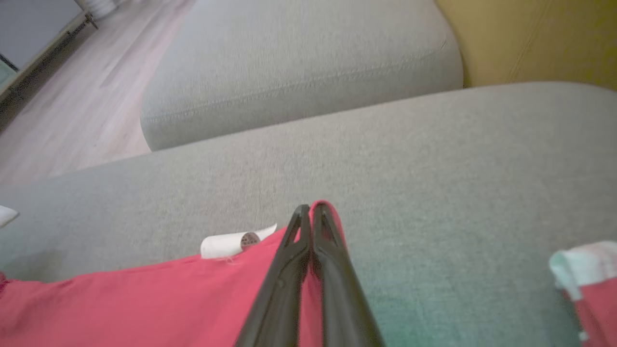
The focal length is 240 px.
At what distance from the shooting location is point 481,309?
0.123m

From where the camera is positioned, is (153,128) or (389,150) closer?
(389,150)

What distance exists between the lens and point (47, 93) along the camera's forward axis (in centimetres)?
154.1

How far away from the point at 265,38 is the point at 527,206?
0.408 meters

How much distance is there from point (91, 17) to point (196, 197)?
3154 mm

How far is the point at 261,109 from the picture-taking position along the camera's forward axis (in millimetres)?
340

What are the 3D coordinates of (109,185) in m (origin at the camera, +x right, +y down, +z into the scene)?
(-0.220, -0.008, 0.257)

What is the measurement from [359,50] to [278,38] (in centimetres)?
13.3

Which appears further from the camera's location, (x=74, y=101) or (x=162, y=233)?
(x=74, y=101)

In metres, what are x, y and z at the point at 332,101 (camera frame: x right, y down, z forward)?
(0.033, -0.127, 0.328)

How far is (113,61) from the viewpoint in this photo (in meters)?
1.507

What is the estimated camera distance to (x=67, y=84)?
1.520 m

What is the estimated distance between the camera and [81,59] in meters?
1.717

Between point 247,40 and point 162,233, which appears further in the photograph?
point 247,40

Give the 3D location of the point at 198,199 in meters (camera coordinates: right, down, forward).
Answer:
(-0.097, 0.006, 0.209)

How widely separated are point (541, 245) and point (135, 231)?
29.4 cm

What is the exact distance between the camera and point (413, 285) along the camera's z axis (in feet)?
0.447

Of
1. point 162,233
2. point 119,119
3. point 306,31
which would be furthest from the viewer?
point 119,119

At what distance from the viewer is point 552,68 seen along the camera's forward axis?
26.9cm

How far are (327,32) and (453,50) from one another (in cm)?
18.4

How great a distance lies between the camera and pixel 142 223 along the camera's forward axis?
20.6 cm

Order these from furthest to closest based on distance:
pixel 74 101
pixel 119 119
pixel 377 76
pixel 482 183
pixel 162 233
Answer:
1. pixel 74 101
2. pixel 119 119
3. pixel 377 76
4. pixel 162 233
5. pixel 482 183

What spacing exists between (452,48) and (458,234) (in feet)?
1.034
